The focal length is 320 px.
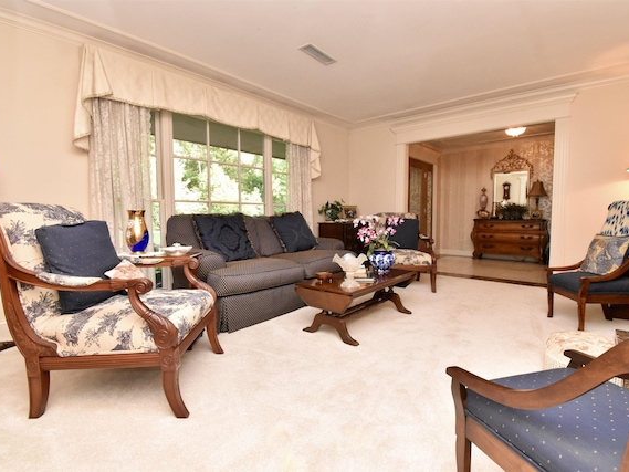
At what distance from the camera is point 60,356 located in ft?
5.03

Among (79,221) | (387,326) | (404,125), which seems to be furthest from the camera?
(404,125)

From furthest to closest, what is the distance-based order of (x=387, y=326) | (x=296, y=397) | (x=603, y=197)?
(x=603, y=197) → (x=387, y=326) → (x=296, y=397)

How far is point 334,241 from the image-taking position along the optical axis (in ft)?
13.4

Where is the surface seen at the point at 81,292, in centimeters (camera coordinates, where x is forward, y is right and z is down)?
(168, -117, 28)

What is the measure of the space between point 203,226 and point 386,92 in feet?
9.12

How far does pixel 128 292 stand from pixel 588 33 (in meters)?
3.94

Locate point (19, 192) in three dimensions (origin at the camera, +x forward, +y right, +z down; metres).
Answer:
(2.63, -2.30, -0.34)

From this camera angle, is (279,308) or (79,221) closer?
(79,221)

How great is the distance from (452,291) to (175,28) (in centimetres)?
379

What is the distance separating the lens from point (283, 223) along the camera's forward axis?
3.97 meters

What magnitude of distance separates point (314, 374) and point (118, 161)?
8.51ft

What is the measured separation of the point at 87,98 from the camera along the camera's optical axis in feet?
9.44

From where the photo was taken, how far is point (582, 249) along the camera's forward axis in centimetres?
386

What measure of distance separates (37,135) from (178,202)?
128 centimetres

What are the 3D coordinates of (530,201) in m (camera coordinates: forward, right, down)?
(6.26, 4.27, -0.68)

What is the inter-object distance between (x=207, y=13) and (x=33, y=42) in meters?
1.42

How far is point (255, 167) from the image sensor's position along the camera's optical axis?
440 cm

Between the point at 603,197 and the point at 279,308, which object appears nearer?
the point at 279,308

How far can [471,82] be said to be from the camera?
12.3 ft

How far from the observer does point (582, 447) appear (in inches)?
25.6

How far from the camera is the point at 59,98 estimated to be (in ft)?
9.18

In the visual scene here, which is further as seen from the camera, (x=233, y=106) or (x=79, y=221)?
(x=233, y=106)
